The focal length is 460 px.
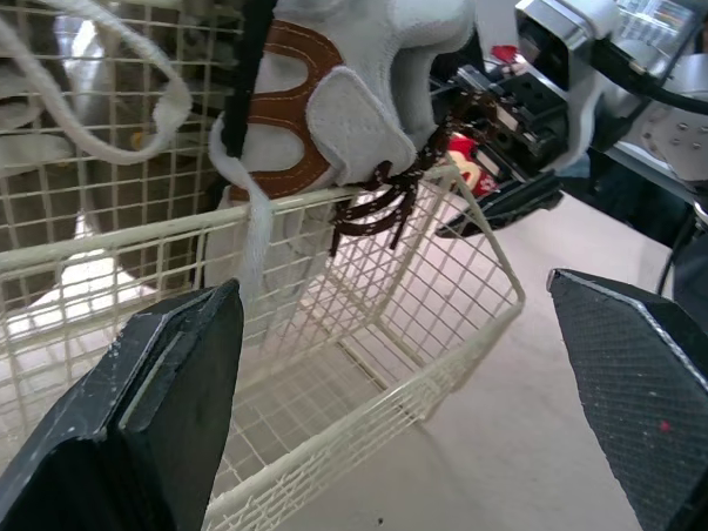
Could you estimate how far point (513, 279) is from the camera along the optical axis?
0.219m

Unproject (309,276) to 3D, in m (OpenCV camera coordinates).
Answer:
(-0.022, 0.006, 0.237)

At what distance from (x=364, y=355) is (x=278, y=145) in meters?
0.185

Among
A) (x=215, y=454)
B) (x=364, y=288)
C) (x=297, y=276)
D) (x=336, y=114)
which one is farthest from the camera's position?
(x=364, y=288)

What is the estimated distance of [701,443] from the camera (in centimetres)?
5.9

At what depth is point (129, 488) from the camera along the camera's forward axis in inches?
2.25

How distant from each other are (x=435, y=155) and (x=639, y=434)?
0.145 meters

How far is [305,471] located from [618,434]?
0.142m

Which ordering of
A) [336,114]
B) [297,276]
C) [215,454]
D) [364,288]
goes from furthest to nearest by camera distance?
1. [364,288]
2. [297,276]
3. [336,114]
4. [215,454]

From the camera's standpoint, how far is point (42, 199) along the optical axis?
179 millimetres

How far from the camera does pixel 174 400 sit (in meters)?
0.062

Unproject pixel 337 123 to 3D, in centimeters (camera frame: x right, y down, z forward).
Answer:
(-0.5, -4.8, 15.9)

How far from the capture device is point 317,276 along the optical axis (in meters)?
0.244

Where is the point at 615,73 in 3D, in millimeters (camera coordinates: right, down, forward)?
(127, -93, 224)

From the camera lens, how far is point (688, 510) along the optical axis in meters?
0.061

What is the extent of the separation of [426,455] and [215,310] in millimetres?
224

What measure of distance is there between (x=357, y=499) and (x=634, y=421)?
191 mm

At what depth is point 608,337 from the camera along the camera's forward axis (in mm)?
80

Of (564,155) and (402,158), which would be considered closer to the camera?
(402,158)

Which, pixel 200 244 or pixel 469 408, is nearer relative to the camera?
pixel 200 244

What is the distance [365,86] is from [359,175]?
3.6 cm

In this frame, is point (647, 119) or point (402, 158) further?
point (647, 119)

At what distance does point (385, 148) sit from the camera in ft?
0.558
